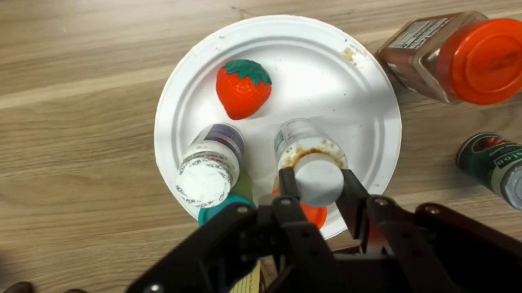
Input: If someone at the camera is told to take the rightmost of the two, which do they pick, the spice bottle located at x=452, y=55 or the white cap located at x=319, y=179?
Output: the spice bottle
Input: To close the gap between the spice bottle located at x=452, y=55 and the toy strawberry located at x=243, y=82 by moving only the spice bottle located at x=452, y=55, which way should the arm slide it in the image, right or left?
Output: left
